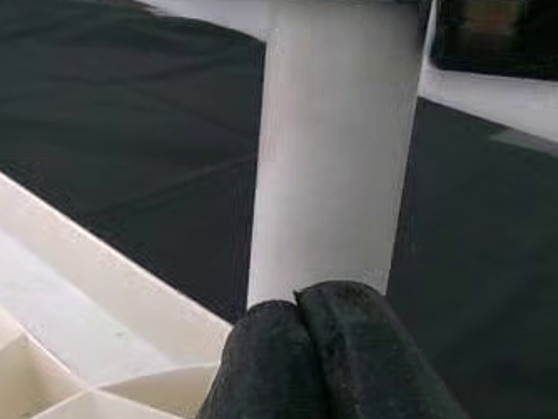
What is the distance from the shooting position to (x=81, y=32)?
0.831 m

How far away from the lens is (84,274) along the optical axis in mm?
232

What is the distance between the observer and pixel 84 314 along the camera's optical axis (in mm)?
222

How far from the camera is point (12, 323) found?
0.630 feet

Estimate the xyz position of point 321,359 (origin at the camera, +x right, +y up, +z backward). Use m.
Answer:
(0.005, -0.017, -0.077)

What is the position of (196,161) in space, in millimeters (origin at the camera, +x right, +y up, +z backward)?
(-62, 35, -497)

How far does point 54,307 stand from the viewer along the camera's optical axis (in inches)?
8.83

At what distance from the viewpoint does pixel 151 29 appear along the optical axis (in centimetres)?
85.1

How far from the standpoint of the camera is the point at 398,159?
0.489ft

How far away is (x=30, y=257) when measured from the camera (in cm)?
25.0

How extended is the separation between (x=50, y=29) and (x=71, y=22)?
3.1 centimetres

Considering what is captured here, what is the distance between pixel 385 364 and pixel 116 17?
0.863 meters

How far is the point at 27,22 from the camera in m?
0.839

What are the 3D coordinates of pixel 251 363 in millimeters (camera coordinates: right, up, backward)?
(-3, -17, -74)
